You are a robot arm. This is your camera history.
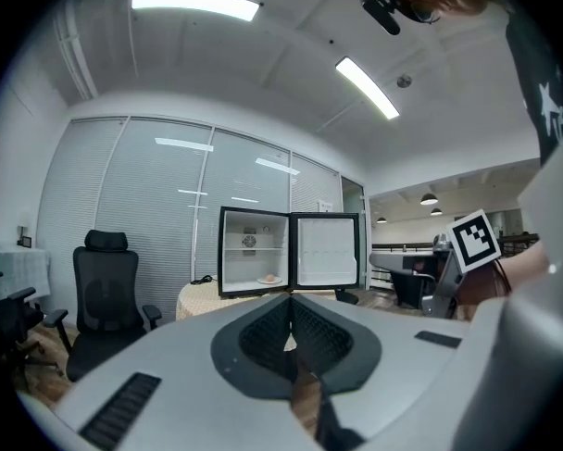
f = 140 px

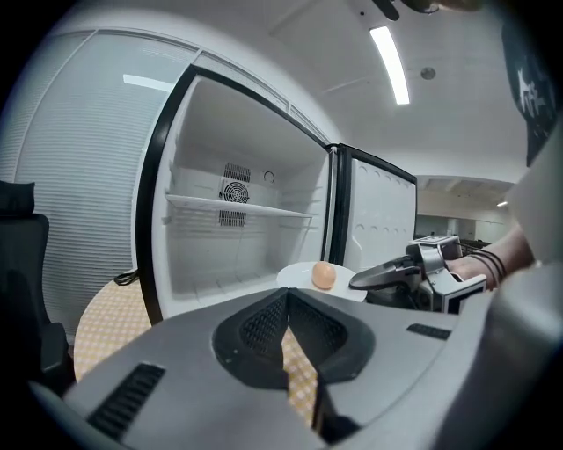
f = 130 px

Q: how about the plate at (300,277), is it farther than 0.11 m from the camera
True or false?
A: True
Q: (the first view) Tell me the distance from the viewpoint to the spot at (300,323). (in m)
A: 0.1 m
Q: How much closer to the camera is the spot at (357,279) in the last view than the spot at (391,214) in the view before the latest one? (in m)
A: 3.2 m
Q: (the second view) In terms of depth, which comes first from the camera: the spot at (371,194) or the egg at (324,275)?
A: The egg at (324,275)
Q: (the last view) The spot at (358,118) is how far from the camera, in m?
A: 2.4 m
